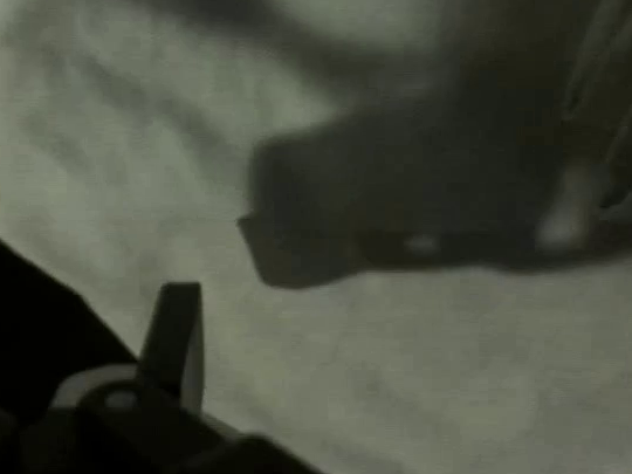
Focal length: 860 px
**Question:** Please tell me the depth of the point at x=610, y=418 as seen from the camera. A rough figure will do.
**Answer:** The point at x=610, y=418 sits about 0.21m away.

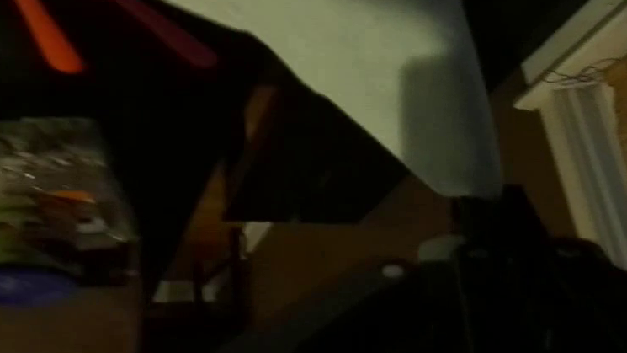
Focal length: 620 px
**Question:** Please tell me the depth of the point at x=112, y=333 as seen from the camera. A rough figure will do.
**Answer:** The point at x=112, y=333 sits about 0.69m away.

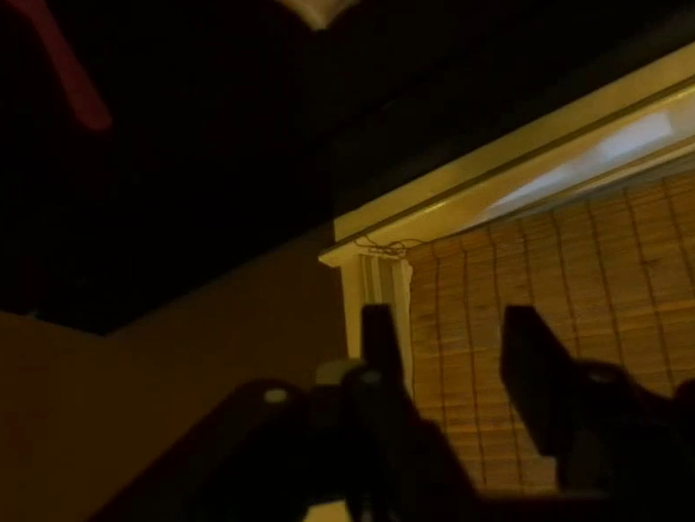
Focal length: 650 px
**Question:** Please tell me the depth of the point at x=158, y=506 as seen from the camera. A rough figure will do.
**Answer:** The point at x=158, y=506 sits about 0.09m away.

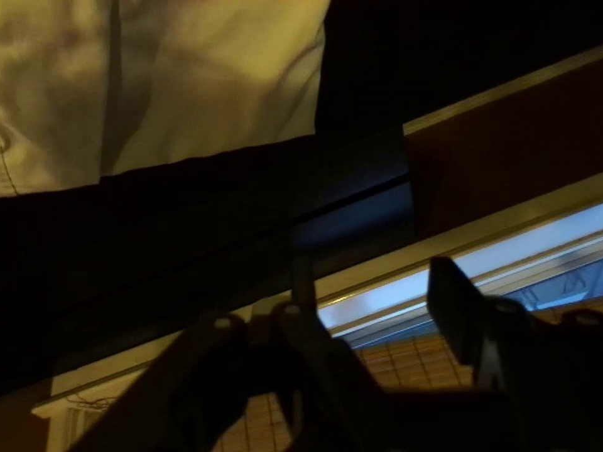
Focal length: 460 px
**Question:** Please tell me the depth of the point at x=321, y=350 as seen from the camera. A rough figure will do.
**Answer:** The point at x=321, y=350 sits about 0.10m away.

